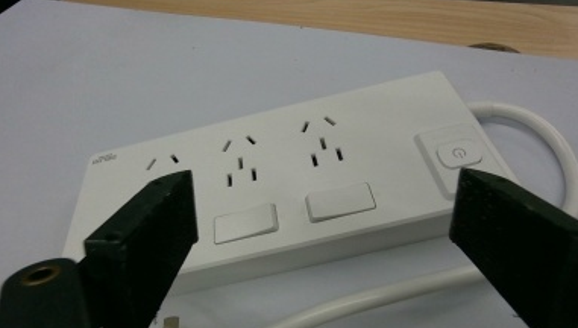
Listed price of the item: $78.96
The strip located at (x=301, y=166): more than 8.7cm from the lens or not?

yes

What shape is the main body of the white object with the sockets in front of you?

A long rectangular box

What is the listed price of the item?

The listed price of the item is $78.96.

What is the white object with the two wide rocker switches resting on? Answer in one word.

Table

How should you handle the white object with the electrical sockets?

Grip it by the sides of its casing, keeping your fingers out of the socket slots and not pulling on the cable.

